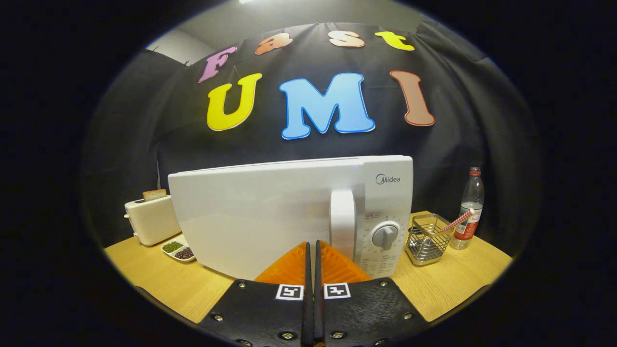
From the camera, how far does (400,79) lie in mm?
429

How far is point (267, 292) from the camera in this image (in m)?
0.061

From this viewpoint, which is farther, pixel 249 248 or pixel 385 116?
pixel 385 116

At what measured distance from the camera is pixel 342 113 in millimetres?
489

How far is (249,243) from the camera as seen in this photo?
7.16 inches

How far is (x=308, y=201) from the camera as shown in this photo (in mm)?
162

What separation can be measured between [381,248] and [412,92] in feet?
2.074

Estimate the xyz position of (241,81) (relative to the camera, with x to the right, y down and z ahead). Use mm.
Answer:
(-336, -530, 542)

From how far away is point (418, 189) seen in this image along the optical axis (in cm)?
49.8

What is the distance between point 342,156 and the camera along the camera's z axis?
51.3cm

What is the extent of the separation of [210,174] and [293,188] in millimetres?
115

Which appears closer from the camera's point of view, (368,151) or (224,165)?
(368,151)

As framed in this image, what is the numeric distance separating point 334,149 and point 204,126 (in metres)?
0.615

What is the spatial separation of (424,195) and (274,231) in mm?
579

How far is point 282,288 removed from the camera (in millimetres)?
66

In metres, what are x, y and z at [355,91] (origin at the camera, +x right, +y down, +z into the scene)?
(0.154, -0.363, 0.471)

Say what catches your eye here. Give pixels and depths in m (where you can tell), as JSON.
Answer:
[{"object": "wire basket", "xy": [426, 240]}, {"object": "white toaster", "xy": [151, 219]}, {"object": "tall white door handle", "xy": [343, 223]}, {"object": "grey dial", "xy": [385, 236], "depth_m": 0.173}, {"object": "white microwave", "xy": [270, 212], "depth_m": 0.169}, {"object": "wooden table", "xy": [159, 279]}]

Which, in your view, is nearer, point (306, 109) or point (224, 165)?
point (306, 109)
